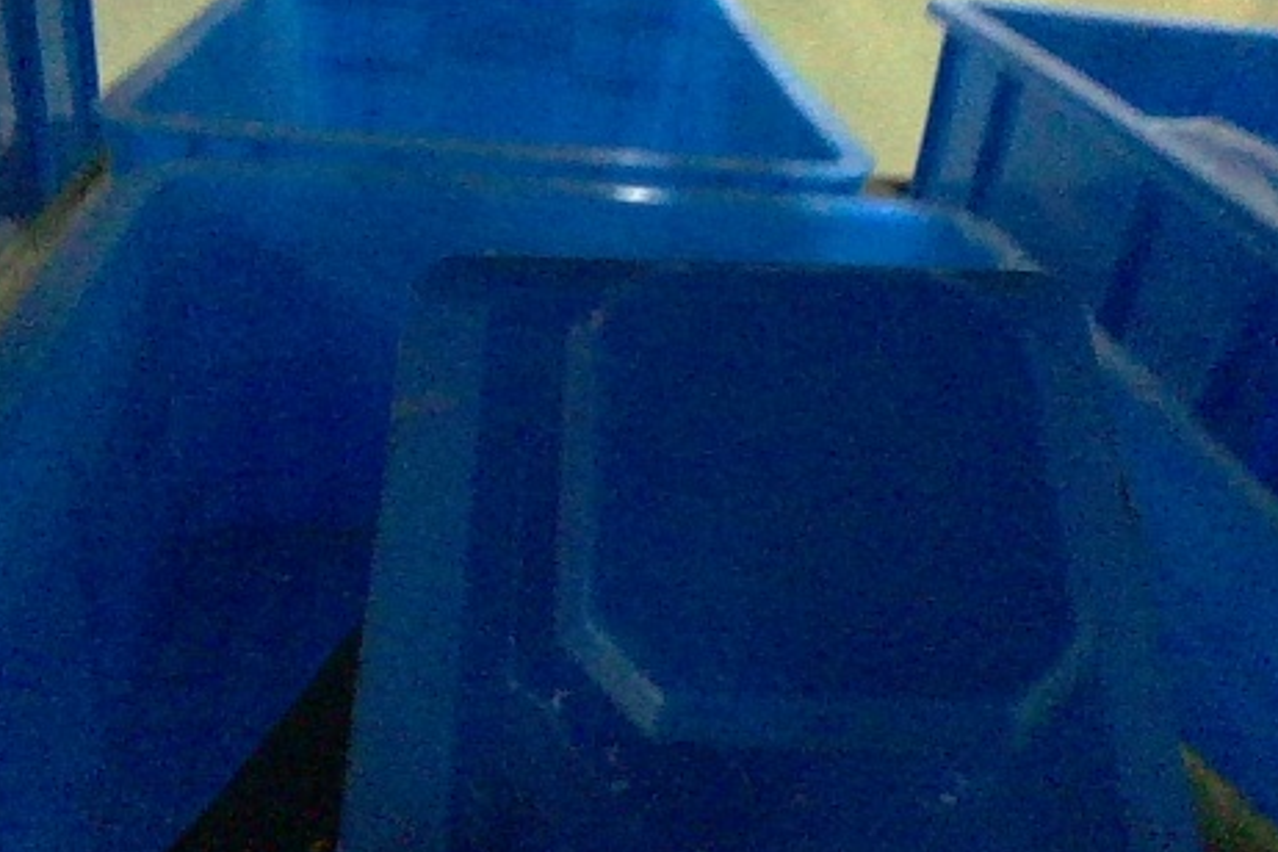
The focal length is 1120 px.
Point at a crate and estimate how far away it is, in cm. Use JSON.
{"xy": [421, 62], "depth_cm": 82.9}
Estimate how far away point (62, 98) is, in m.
0.745
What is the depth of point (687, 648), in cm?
6.2
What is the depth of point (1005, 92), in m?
0.739
